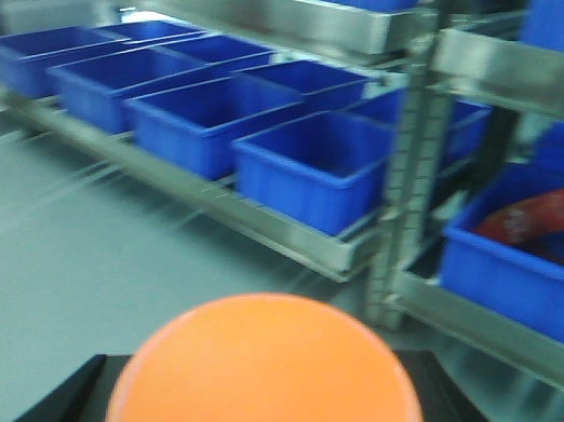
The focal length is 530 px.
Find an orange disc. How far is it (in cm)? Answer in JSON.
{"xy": [265, 407], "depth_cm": 8.8}
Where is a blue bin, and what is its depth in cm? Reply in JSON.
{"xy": [321, 157], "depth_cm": 171.8}
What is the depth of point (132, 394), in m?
0.09
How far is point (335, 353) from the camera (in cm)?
9.8
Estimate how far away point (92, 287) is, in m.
1.70
